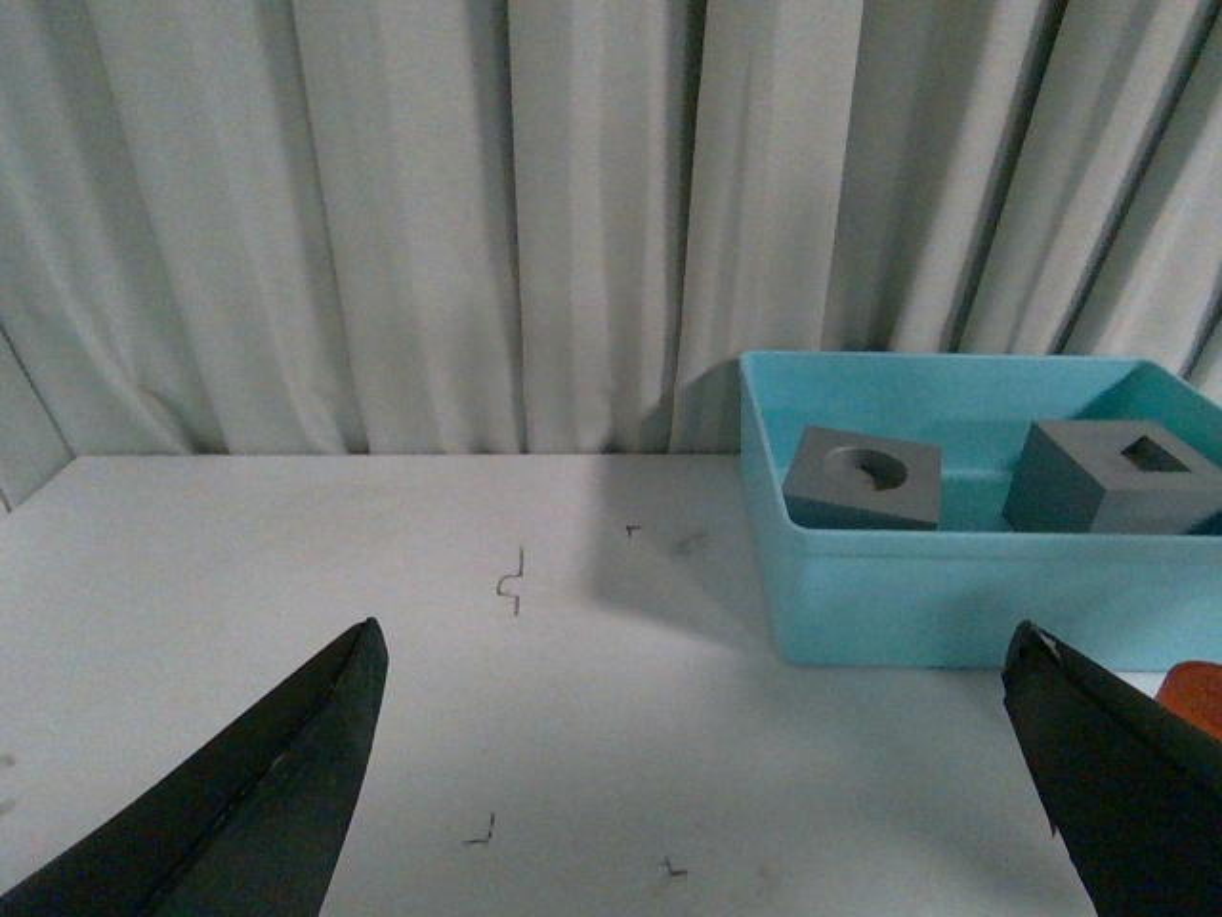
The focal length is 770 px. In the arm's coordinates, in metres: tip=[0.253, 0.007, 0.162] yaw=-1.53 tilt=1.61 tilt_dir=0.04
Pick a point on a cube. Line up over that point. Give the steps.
Cube: pixel (850, 478)
Going straight down, the gripper lands: below the picture
Offset right in the picture ≈ 0.148 m
Offset up in the picture ≈ 0.343 m
Picture right, in the arm's axes = (cos(yaw), sin(yaw)) = (cos(-1.53), sin(-1.53)) = (0.041, -0.999)
Picture up, in the arm's axes = (-sin(yaw), cos(yaw)) = (0.999, 0.041)
Move = offset right * picture right + offset up * picture up = 0.148 * (0.041, -0.999) + 0.343 * (0.999, 0.041) = (0.349, -0.134) m
New position = tip + move = (0.253, 0.007) + (0.349, -0.134) = (0.602, -0.127) m
Distance to move = sqrt(0.349^2 + (-0.134)^2) = 0.374 m
Lined up before the move (within 0.02 m)? 0.374 >= 0.02, so no
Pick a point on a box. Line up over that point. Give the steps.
Box: pixel (940, 597)
Going straight down, the gripper lands: below the picture
Offset right in the picture ≈ 0.172 m
Offset up in the picture ≈ 0.247 m
Picture right, in the arm's axes = (cos(yaw), sin(yaw)) = (cos(-1.53), sin(-1.53)) = (0.041, -0.999)
Picture up, in the arm's axes = (-sin(yaw), cos(yaw)) = (0.999, 0.041)
Move = offset right * picture right + offset up * picture up = 0.172 * (0.041, -0.999) + 0.247 * (0.999, 0.041) = (0.254, -0.162) m
New position = tip + move = (0.253, 0.007) + (0.254, -0.162) = (0.507, -0.155) m
Distance to move = sqrt(0.254^2 + (-0.162)^2) = 0.301 m
Lined up before the move (within 0.02 m)? 0.301 >= 0.02, so no
